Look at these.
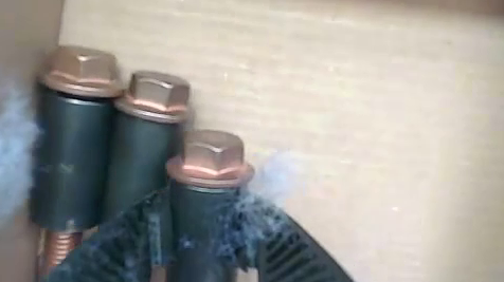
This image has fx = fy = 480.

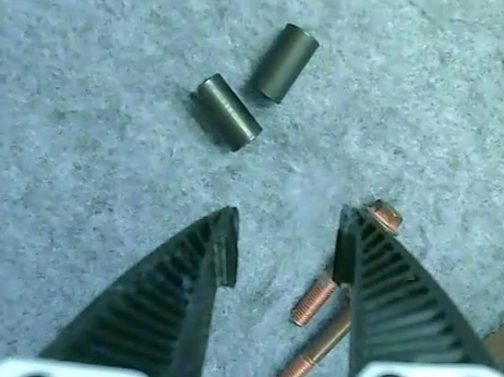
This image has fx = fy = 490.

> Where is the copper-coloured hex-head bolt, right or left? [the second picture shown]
Right
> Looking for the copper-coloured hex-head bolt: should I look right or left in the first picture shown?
Left
